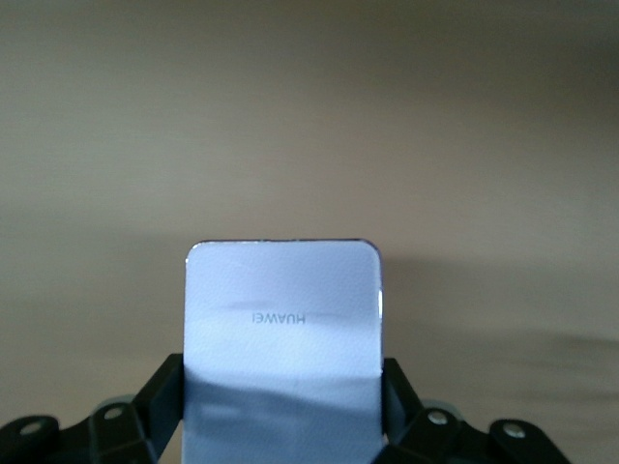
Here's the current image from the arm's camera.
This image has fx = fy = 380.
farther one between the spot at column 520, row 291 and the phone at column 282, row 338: The spot at column 520, row 291
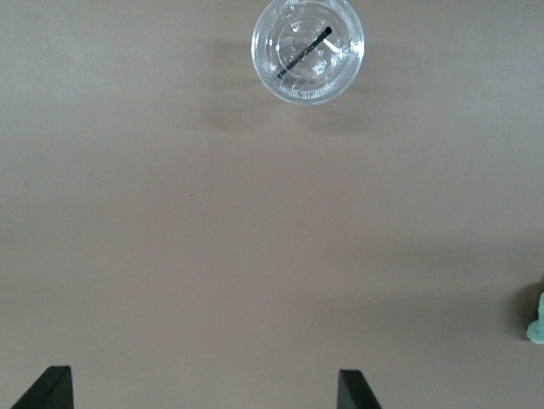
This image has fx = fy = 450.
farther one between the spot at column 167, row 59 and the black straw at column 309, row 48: The spot at column 167, row 59
